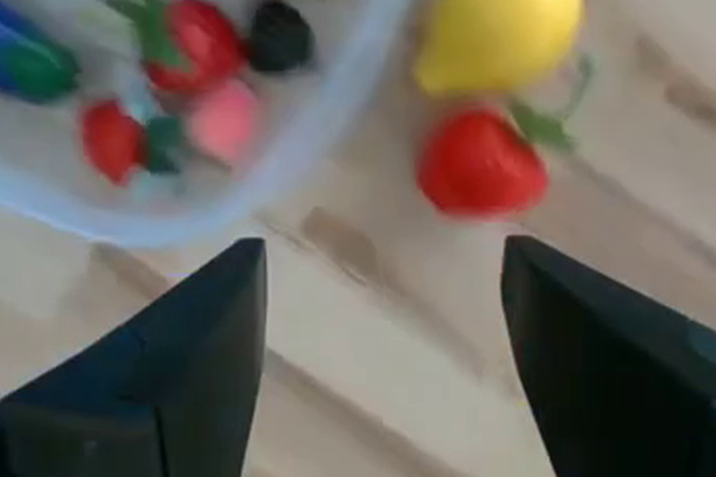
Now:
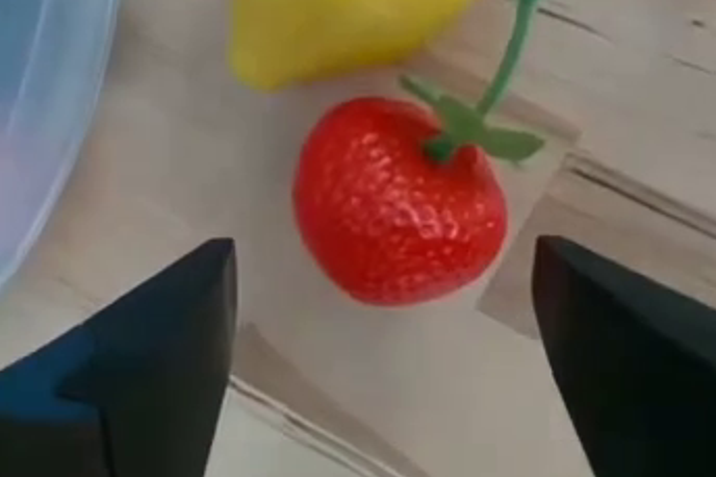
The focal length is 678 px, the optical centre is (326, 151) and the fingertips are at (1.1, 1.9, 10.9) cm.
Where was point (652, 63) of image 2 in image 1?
[614, 109]
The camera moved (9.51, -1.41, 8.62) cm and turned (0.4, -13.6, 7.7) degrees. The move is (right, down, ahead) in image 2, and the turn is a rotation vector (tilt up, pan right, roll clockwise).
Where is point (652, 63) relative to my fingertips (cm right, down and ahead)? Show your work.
In image 1: (614, 109)
Lens distortion: small
Corrected for the turn = (614, 109) rotated by (-0.4, 13.6, -7.7) degrees = (819, 52)
Parallax in x = 819 - 652 = 167 px
Pixels from centre = 819 - 326 = 493 px
Depth = (focal length · move right - pixels from centre · move ahead) / parallax = (678 · 9.51 - 493 · 8.62) / 167 = (6447.78 - 4249.66) / 167 = 2198.12 / 167 = 13.2 cm
Right of the camera = (x - centre x) · depth / focal length = (652 - 326) · 13.2 / 678 = 6.3 cm
Down from the camera = (y - centre y) · depth / focal length = (63 - 151) · 13.2 / 678 = -1.7 cm
Offset = (right, down, depth) - fingertips = (6.3, -1.7, 13.2) - (1.1, 1.9, 10.9) = (5.2, -3.6, 2.3) cm
Between the fingers? no
